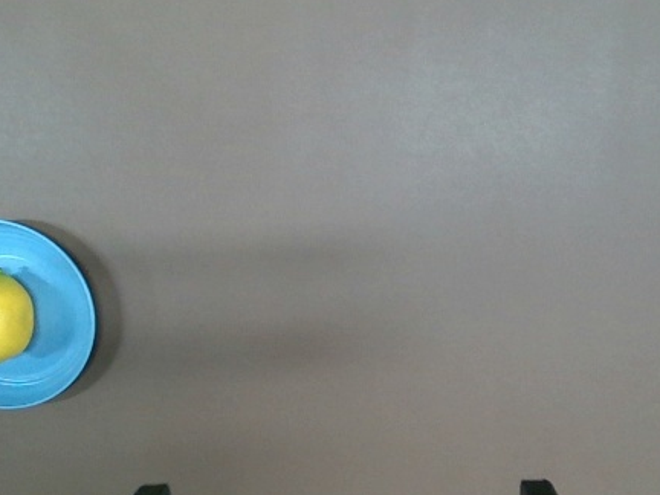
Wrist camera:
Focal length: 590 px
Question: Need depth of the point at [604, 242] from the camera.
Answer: roughly 58.1 centimetres

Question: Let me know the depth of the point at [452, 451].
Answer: roughly 62.5 centimetres

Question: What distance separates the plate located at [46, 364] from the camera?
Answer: roughly 63.9 centimetres

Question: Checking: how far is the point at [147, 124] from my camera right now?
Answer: roughly 61.2 centimetres

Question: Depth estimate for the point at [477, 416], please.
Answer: roughly 61.8 centimetres

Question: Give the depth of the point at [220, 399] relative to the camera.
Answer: roughly 64.3 centimetres

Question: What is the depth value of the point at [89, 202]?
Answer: roughly 62.8 centimetres

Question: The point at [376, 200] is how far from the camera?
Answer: roughly 59.9 centimetres

